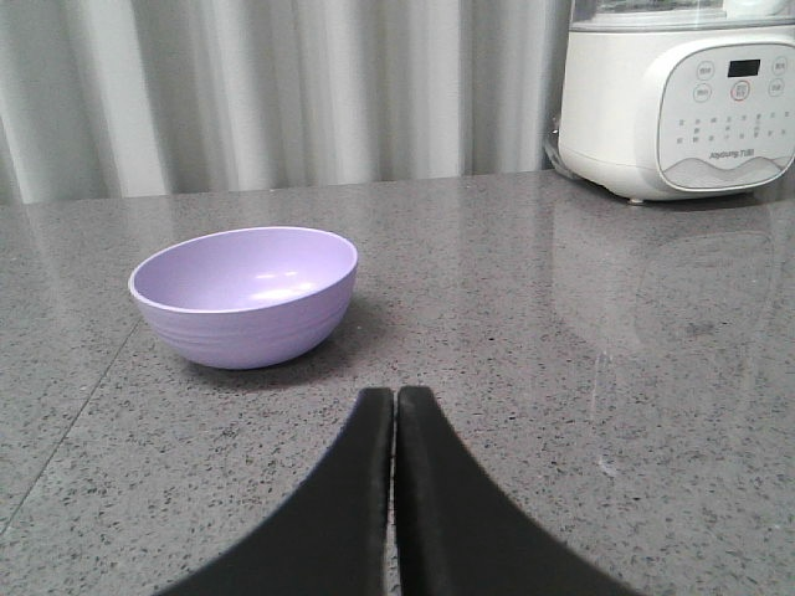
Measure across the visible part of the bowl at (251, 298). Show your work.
Actual size ≈ 11.7 cm
Opposite edges: (134, 298), (349, 298)
Size in pixels = 349 - 134 = 215 px
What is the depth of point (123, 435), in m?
0.319
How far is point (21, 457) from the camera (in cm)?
30.6
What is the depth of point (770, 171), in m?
0.601
